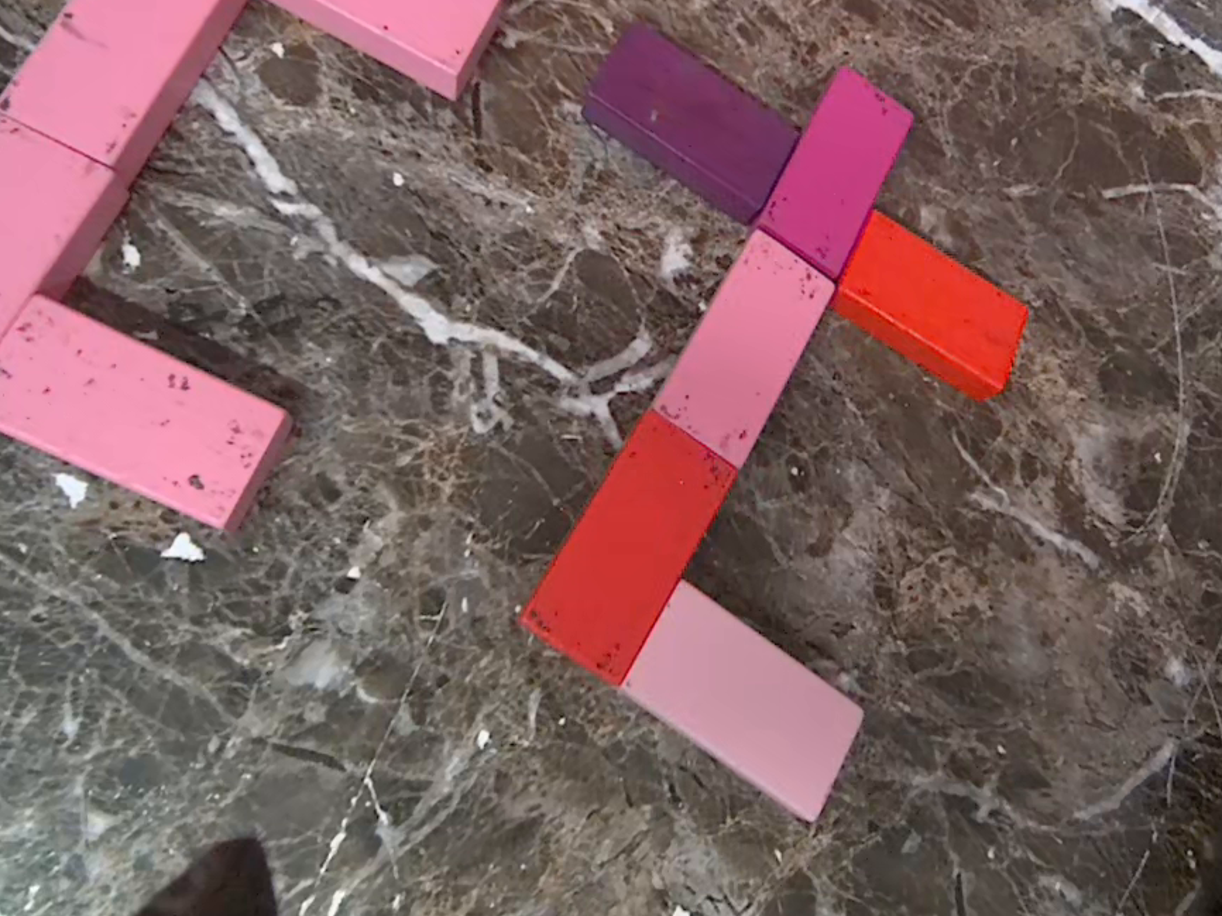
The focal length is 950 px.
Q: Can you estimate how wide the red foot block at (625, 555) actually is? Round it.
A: 3 centimetres
